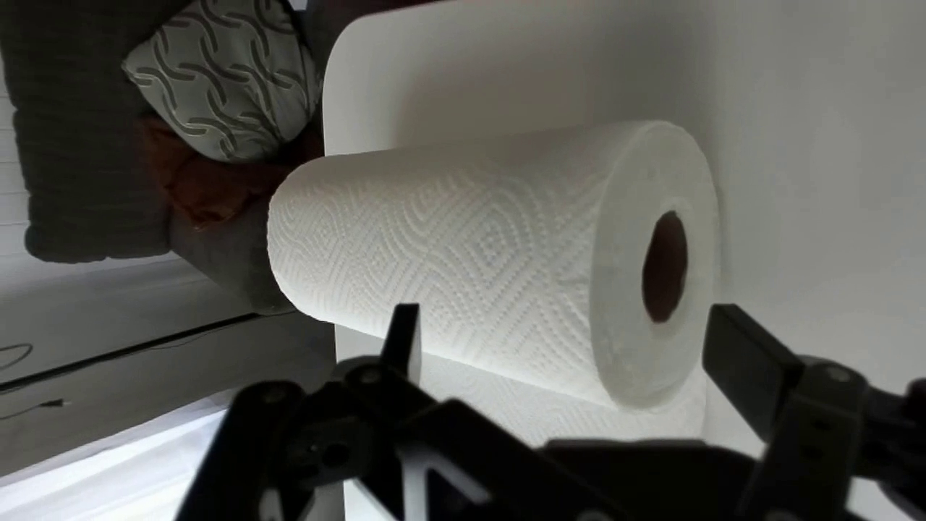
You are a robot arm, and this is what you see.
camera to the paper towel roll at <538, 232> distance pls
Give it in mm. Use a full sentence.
The distance from the camera to the paper towel roll at <538, 232> is 205 mm.

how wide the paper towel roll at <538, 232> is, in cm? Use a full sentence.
Width-wise, the paper towel roll at <538, 232> comes in at 11.0 cm.

